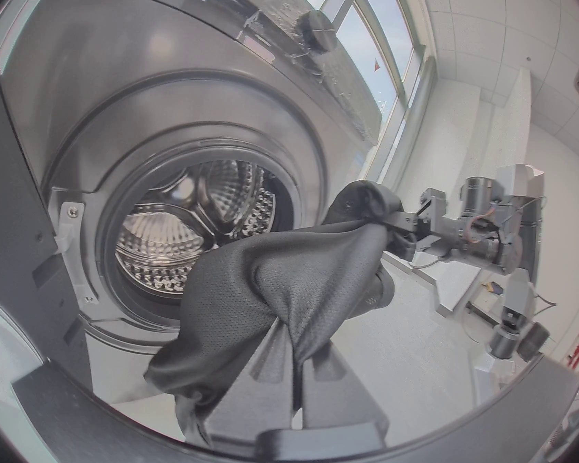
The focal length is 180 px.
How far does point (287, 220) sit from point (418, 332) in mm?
1391

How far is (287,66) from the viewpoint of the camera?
16.0 centimetres

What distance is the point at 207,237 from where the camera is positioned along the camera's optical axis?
1.874ft

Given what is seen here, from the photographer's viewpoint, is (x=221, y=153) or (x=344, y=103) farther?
(x=344, y=103)

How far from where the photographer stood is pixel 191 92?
0.411 ft

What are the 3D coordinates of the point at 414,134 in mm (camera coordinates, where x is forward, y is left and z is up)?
(1625, -1462, 1115)

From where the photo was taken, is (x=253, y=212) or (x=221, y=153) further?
(x=253, y=212)

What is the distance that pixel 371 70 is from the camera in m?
1.018

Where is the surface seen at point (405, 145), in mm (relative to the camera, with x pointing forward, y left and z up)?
(1657, -1315, 958)

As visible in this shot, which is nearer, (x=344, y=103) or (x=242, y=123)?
(x=242, y=123)

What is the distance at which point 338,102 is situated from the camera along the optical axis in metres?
0.240

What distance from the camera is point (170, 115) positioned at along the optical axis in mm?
127

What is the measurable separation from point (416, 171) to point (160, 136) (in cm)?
241.6

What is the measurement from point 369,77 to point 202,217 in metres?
1.581

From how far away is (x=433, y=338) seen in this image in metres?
0.987

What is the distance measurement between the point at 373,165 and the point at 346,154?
1.673 m

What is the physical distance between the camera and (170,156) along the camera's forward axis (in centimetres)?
14.6
